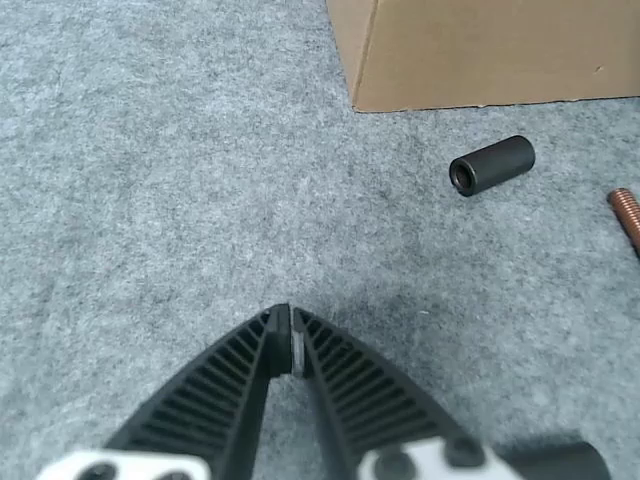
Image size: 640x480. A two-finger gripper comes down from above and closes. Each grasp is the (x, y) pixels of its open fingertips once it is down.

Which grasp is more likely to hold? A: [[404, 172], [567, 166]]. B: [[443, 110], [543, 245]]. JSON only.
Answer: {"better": "A", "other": "blocked"}

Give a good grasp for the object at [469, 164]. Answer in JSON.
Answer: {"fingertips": [[416, 201], [557, 148]]}

